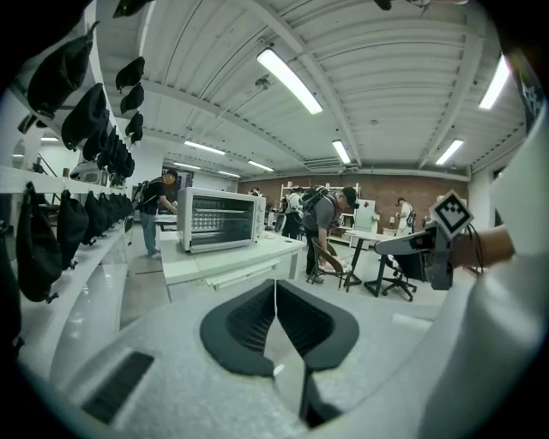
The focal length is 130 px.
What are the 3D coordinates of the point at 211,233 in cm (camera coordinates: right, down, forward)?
(-28.6, 7.8, 55.2)

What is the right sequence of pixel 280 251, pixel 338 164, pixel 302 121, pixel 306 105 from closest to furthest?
pixel 280 251
pixel 306 105
pixel 302 121
pixel 338 164

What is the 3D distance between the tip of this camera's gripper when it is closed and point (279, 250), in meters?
0.572

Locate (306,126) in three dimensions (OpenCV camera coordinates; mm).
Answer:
(732, -2063, 2574)

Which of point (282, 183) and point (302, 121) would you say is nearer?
point (302, 121)

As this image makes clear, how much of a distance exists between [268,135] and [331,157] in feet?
7.413

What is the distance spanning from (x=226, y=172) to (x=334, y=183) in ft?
13.516

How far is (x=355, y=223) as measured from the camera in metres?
3.585

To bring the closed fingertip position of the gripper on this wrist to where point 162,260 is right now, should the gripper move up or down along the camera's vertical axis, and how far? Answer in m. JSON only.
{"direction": "down", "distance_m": 0.106}

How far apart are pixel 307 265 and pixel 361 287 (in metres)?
0.855

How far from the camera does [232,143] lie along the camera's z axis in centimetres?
368.1

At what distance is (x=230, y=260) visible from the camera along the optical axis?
472mm

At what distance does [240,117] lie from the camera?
243.2 cm

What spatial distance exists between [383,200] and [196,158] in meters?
6.643

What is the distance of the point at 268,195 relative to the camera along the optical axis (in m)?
5.623

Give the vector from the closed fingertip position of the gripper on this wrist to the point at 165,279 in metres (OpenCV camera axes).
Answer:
(-0.319, 0.129, 0.176)

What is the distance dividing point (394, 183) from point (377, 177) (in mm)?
596

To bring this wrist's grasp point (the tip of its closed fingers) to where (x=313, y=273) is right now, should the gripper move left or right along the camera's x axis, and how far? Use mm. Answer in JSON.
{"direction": "right", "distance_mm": 534}

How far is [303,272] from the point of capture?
1.905 metres

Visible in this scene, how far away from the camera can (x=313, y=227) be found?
5.692 feet

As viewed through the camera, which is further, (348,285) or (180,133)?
(180,133)

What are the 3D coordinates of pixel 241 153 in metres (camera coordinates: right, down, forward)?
(-1.218, -2.341, 4.419)

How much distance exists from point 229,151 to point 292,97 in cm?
319.8

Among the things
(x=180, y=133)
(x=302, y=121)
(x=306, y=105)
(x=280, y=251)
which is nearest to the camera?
(x=280, y=251)

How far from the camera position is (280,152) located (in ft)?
13.423

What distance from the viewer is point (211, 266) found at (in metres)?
0.403

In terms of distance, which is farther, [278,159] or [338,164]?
[278,159]
